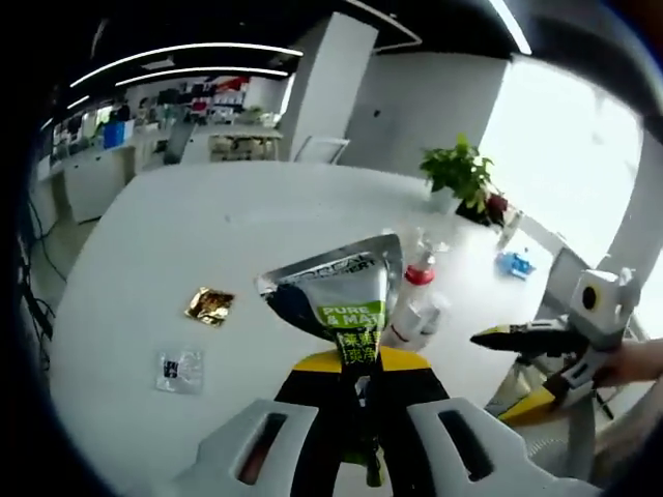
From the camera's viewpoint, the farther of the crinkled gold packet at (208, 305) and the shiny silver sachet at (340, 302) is the crinkled gold packet.
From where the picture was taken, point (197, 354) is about 20 cm away.
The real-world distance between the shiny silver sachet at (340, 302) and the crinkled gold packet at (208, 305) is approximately 27 cm.
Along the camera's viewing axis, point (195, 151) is 148 cm out.
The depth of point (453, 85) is 183 cm.
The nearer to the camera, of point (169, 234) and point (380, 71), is point (169, 234).
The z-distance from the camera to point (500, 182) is 180 cm.
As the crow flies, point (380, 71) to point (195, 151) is 279 cm.
